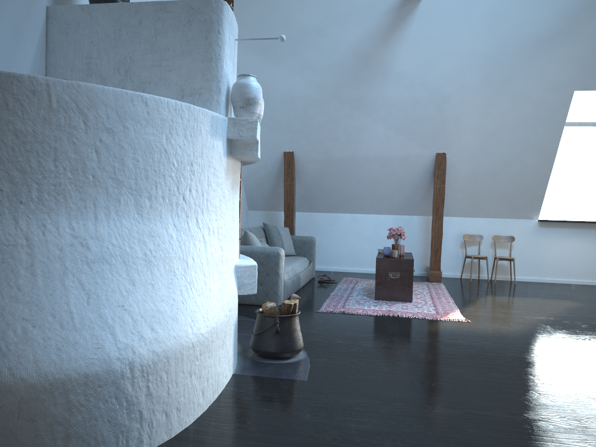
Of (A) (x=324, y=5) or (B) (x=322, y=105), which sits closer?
(A) (x=324, y=5)

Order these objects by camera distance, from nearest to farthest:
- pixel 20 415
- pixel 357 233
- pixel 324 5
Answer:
pixel 20 415 → pixel 324 5 → pixel 357 233

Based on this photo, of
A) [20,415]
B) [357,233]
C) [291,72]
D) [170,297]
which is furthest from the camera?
[357,233]

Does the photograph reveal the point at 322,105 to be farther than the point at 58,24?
Yes

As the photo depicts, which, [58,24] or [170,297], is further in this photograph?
[58,24]

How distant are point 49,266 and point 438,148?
6.09 metres

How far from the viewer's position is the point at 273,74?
693 centimetres

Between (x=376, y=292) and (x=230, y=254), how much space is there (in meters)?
2.99

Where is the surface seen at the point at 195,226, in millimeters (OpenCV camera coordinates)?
(-560, 18, 2832)

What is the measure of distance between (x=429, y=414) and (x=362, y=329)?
6.03 ft

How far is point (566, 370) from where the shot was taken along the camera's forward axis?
3.49m

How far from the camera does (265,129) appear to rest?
755cm

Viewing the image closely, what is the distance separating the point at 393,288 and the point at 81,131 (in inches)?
168

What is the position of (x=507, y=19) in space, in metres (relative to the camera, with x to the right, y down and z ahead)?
(2.42, -2.36, 5.98)

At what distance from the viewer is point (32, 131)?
2.23 meters

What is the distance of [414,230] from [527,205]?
5.56ft

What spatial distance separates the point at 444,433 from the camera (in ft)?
8.05

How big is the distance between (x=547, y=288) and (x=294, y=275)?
3.69m

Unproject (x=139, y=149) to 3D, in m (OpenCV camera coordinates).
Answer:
(-0.77, -0.36, 2.53)

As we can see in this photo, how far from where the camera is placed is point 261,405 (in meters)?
2.72

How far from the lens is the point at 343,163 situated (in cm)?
774

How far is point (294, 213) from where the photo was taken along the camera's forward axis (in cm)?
795

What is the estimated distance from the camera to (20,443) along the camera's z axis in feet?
6.19
